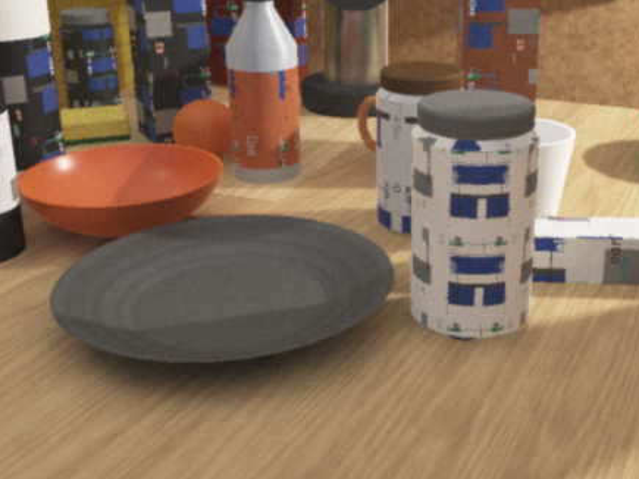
Question: distance from camera to the jar at pixel x=473, y=212?
A) 5.1 cm
B) 11.2 cm
C) 24.4 cm
D) 53.1 cm
Answer: D)

Question: I need to know if the spot at x=625, y=379 is closer than 100 cm to the camera.
A) No
B) Yes
Answer: B)

Question: From this vantage point, how far off is the bottle at pixel x=263, y=93?
A) 163.3 cm
B) 319.8 cm
C) 626.2 cm
D) 83.4 cm
Answer: D)

Question: Is the separation between the spot at x=438, y=74 and the camera under 100 cm?
A) No
B) Yes
Answer: B)

Question: Which is closer to the camera if you compare the spot at x=482, y=478 and the spot at x=391, y=221?
A) the spot at x=482, y=478
B) the spot at x=391, y=221
Answer: A)

Question: Farther one, the spot at x=479, y=137 or the spot at x=313, y=0?
A) the spot at x=479, y=137
B) the spot at x=313, y=0
Answer: B)

Question: Please report the distance between the lens and the spot at x=304, y=141.
A) 151.8 cm
B) 100.2 cm
Answer: B)

